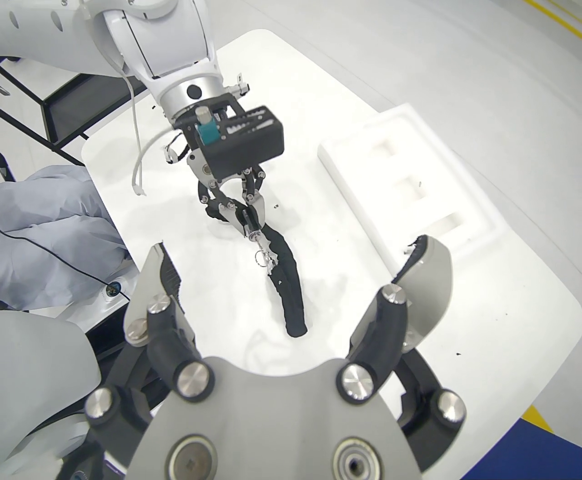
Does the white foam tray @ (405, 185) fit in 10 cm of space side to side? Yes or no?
no
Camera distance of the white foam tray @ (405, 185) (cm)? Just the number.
39.3
